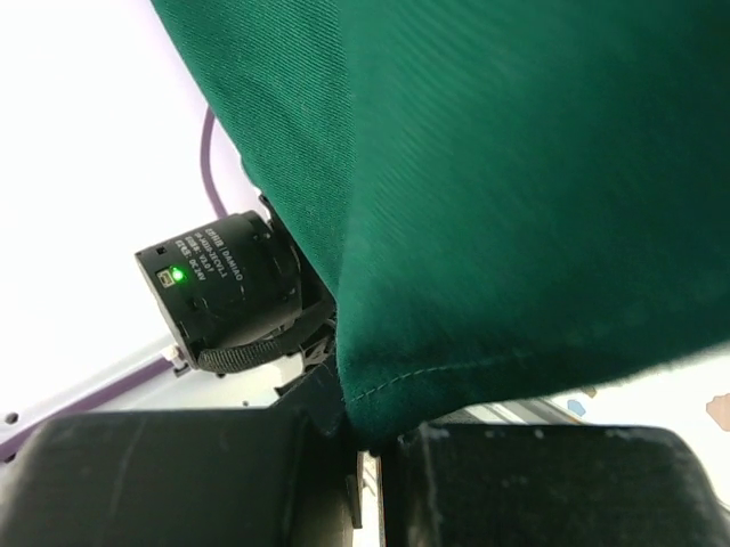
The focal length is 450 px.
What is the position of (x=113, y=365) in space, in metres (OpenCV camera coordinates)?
(-0.395, 0.128, 0.674)

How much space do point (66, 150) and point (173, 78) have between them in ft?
0.554

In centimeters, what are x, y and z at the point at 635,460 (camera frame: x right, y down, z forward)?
(1.9, 1.3, 3.2)

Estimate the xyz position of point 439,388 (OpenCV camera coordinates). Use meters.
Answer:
(0.012, 0.020, 0.084)

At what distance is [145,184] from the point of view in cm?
62.8

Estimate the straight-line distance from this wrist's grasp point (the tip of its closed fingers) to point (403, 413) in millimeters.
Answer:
73

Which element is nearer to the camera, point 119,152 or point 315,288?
point 315,288

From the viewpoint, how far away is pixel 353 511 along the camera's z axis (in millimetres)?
67

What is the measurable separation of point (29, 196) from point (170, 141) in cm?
18.9

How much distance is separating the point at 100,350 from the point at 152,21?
46.5 cm

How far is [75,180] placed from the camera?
589 mm

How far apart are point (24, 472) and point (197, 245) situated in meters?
0.168

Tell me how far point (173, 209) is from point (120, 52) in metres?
0.209

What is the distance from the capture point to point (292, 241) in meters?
0.205

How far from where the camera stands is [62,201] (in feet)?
1.930

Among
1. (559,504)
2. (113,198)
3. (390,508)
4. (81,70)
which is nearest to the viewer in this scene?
(559,504)

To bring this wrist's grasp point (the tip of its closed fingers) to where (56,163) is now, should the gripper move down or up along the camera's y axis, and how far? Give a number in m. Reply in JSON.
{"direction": "up", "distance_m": 0.170}

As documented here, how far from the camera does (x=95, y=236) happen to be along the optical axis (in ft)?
2.025

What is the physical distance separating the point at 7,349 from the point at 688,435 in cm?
76.0

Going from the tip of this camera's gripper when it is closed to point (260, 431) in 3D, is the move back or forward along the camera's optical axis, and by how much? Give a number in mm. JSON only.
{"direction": "back", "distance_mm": 116}

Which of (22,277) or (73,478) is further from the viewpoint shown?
(22,277)

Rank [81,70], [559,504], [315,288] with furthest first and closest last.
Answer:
[81,70]
[315,288]
[559,504]

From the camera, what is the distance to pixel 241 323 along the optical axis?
7.58 inches

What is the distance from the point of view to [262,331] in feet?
0.679

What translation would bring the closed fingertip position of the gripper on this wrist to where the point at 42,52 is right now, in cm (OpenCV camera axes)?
(-40.1, -29.4, 38.9)

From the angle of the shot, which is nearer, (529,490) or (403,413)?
(529,490)

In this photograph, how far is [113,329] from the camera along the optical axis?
0.662 m
